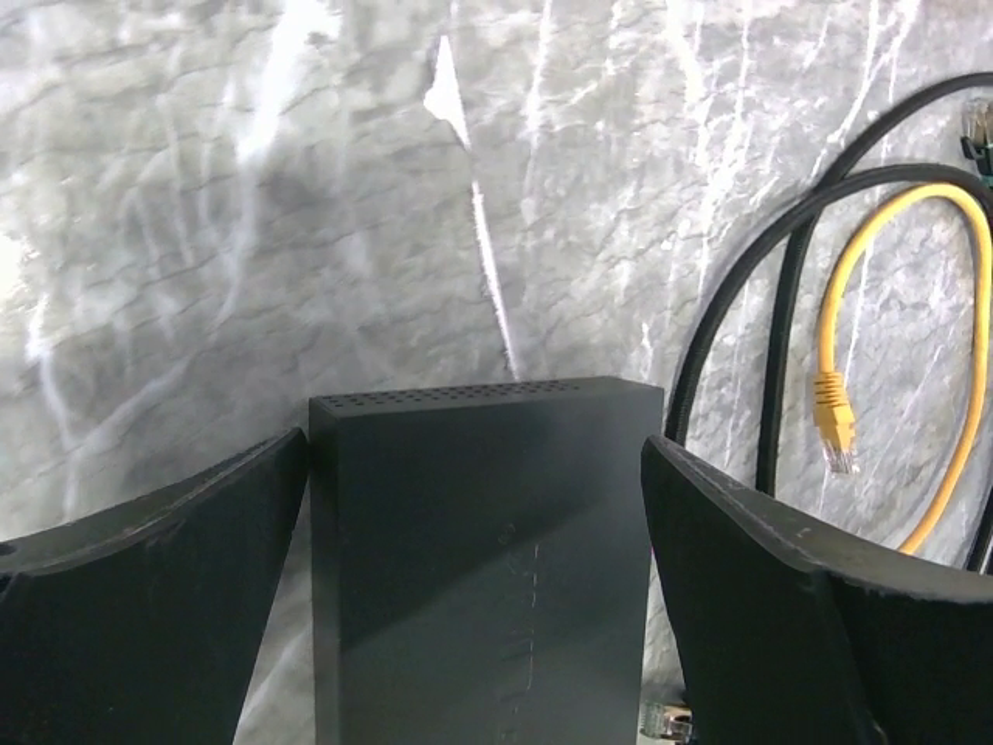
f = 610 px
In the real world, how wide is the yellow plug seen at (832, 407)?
About 1.6 centimetres.
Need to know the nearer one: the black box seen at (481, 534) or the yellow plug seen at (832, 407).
The black box.
